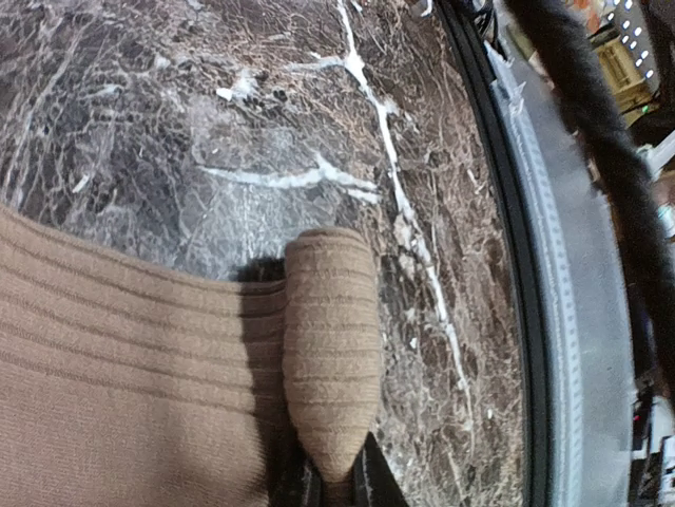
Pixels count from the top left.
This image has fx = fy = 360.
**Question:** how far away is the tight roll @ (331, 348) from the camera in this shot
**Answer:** 8.2 cm

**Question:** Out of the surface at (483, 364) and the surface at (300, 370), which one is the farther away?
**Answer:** The surface at (483, 364)

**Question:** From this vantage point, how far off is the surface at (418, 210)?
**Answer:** 15.8 cm

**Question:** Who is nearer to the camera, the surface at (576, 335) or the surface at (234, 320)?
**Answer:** The surface at (234, 320)

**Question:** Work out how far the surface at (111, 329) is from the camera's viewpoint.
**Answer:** 7.6 cm

